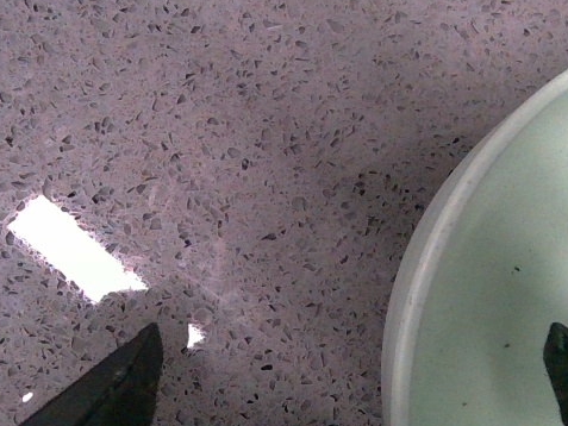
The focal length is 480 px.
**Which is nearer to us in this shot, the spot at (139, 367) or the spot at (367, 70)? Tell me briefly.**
The spot at (139, 367) is closer.

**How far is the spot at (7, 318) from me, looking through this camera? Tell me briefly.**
Estimated at 11.6cm.

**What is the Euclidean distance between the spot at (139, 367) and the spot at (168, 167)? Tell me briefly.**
That's roughly 5.0cm.

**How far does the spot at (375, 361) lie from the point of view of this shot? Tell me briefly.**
It's 12.5cm away.

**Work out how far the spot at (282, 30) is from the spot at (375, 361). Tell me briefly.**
Somewhere around 9.2cm.

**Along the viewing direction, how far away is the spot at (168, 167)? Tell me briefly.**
12.2cm or so.

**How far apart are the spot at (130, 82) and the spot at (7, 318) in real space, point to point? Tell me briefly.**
6.5cm

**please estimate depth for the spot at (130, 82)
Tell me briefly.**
12.2cm.

